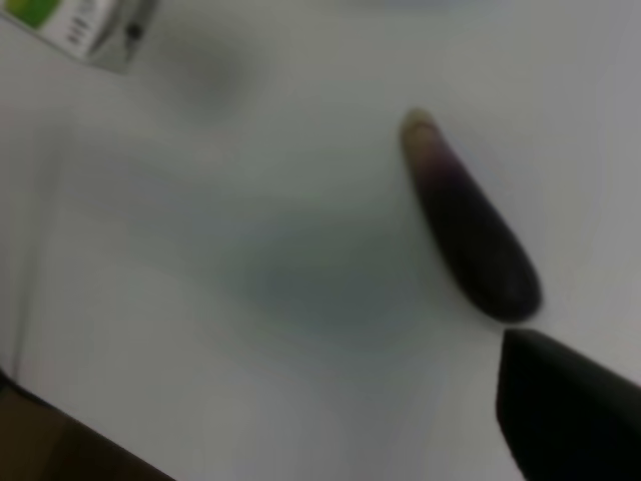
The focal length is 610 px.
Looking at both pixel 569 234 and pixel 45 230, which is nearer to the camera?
pixel 569 234

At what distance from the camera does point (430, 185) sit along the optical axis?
0.420 m

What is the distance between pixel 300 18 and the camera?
51.5 centimetres

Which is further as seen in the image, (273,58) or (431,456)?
(273,58)

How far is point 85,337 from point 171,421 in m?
0.112

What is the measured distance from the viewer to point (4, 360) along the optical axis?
52.3cm

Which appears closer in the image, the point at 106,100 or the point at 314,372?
the point at 314,372

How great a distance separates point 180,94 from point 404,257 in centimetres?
25.7

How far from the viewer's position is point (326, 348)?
0.414 metres

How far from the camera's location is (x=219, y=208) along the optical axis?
1.604 ft

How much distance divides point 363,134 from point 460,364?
0.609 ft

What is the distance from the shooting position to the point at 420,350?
0.388 metres

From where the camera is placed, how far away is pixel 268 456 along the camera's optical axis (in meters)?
0.403

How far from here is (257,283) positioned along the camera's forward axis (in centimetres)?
45.3

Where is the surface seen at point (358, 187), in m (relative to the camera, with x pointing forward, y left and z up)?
(0.446, -0.023, 0.048)

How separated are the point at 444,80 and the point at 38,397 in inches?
15.74

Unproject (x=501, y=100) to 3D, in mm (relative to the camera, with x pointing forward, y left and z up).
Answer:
(425, -120, 105)

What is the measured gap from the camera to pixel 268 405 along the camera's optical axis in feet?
1.367

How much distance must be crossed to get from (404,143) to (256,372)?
19.3 centimetres

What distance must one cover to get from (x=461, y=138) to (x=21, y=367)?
396mm

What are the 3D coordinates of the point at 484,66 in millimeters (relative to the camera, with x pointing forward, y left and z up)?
(439, -112, 133)
